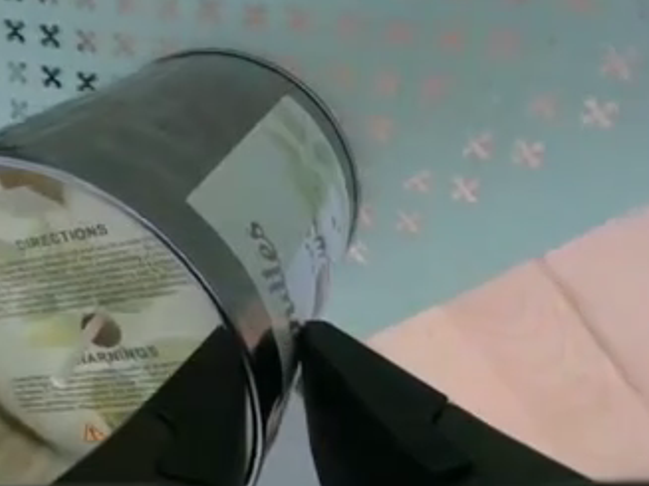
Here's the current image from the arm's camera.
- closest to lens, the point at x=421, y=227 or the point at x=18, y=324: The point at x=18, y=324.
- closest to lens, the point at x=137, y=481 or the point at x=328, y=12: The point at x=137, y=481.
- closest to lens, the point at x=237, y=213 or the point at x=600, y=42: The point at x=237, y=213.
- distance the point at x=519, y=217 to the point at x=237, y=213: 83 mm.
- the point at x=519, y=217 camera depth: 165 mm.
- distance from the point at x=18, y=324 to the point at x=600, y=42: 134 mm.
